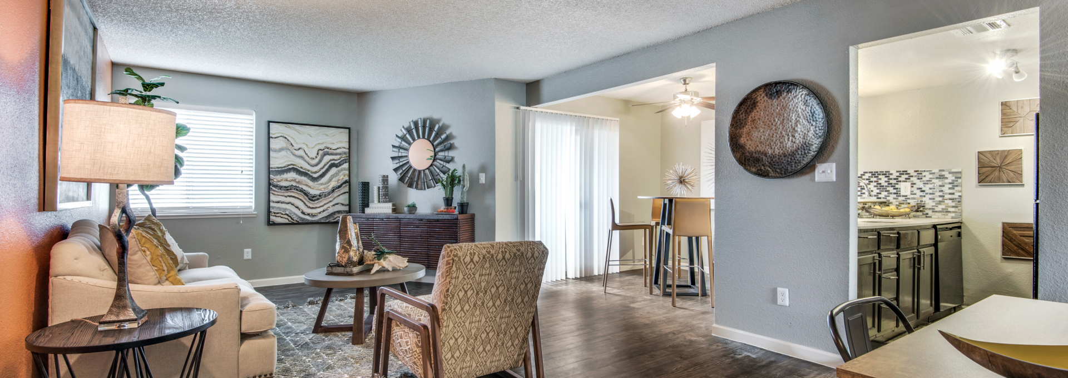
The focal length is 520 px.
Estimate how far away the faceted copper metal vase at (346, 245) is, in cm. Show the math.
Edge pixels: (348, 215), (348, 275)
True span ≈ 37.9 cm
Apparent span = 275 − 215 = 60 px
Depth = focal length × true span ÷ apparent span = 520 × 37.9 ÷ 60 = 328.5 cm
